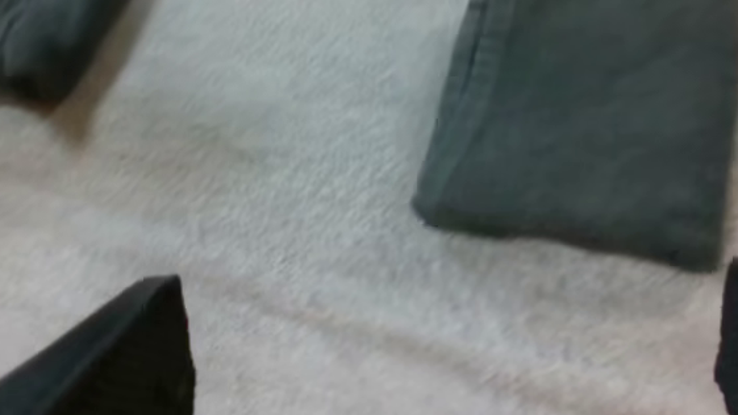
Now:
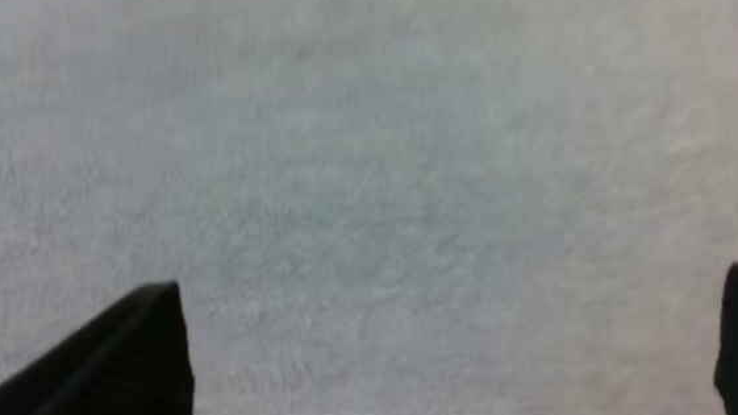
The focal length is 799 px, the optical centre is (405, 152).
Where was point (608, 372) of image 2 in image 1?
out of view
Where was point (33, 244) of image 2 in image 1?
out of view
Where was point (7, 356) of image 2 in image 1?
[381, 102]
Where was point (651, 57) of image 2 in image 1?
out of view
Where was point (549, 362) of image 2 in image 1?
out of view
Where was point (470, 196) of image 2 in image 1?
out of view
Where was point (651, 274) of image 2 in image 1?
out of view
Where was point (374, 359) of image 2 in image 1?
out of view
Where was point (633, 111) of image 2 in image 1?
out of view
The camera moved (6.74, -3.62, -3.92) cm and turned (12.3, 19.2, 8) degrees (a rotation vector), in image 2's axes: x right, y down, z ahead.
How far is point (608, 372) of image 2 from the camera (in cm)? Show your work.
Same point in image 1: out of view, so can't triangulate
Depth by eye ≈ 40.5 cm
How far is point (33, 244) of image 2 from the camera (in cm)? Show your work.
Same point in image 1: out of view, so can't triangulate
Depth by eye ≈ 49.8 cm
